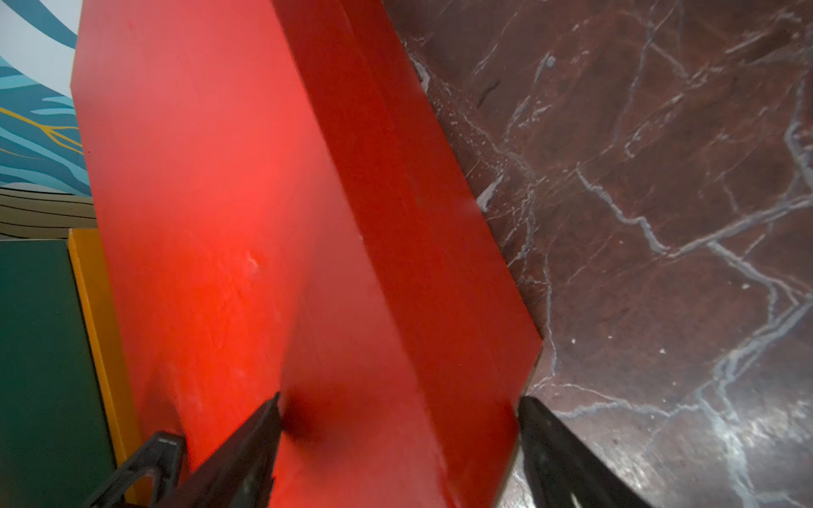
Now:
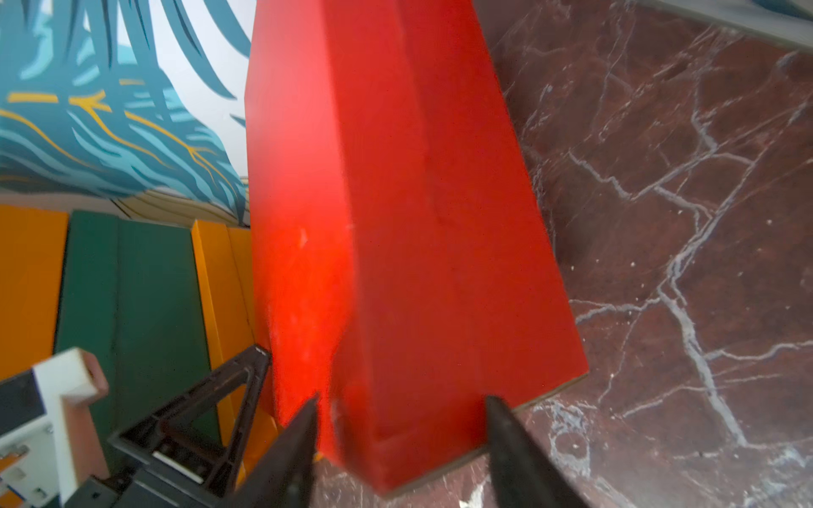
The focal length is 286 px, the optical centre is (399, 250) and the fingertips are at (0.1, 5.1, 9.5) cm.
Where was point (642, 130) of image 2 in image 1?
[698, 147]
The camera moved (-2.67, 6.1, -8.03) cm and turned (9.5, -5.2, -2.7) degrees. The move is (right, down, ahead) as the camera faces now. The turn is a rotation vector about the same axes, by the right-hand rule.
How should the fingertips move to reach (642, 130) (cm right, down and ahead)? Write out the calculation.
Same point in image 1: (698, 147)
Lens distortion: small
With the camera's turn undone = (698, 147) rotated by (-9.5, 5.2, 2.7) degrees = (747, 205)
Disparity in x = 747 − 642 = 105 px
Pixels from centre = 747 − 399 = 348 px
Depth = (focal length × move right − pixels from centre × move ahead) ÷ disparity = (286 × (-2.67) − 348 × (-8.03)) ÷ 105 = (-763.62 − (-2794.44)) ÷ 105 = 2030.82 ÷ 105 = 19.3 cm
Right of the camera ≈ 16.5 cm
Down from the camera ≈ -7.5 cm
Offset = (right, down, depth) − fingertips = (16.5, -7.5, 19.3) − (0.1, 5.1, 9.5) = (16.4, -12.6, 9.8) cm
Between the fingers? no
